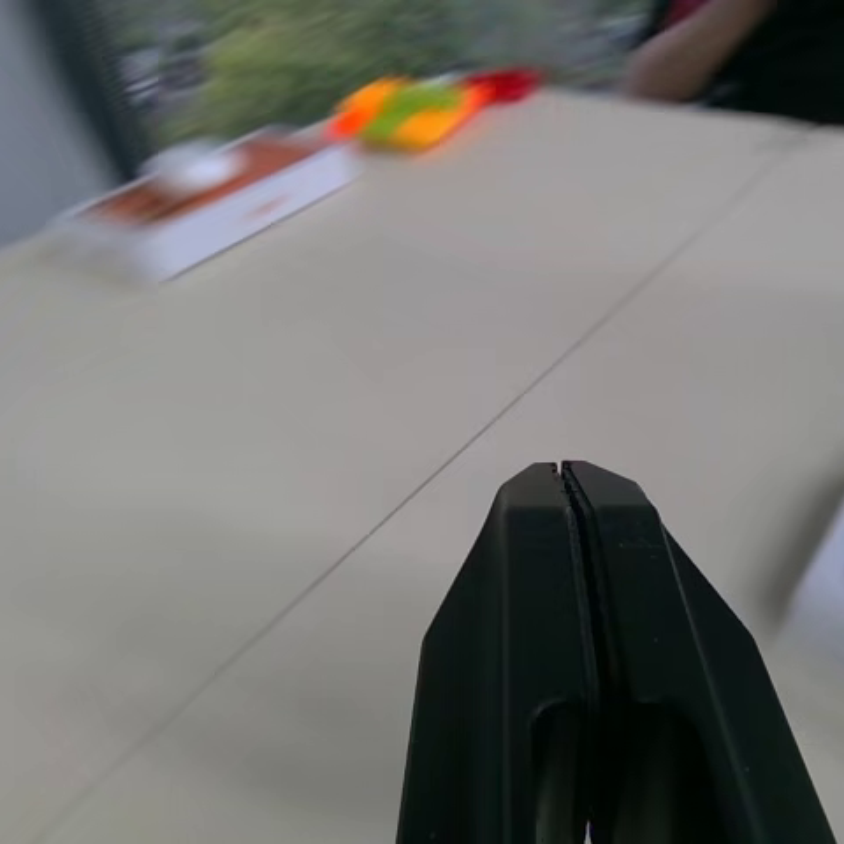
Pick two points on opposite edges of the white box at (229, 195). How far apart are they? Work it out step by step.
True size ≈ 18.2 cm
Opposite edges: (78, 263), (345, 144)
Size in the image = √((345 - 78)² + (263 - 144)²) = 292 px
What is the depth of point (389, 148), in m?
0.515
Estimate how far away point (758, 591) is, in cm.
20.7
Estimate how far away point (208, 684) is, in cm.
20.1
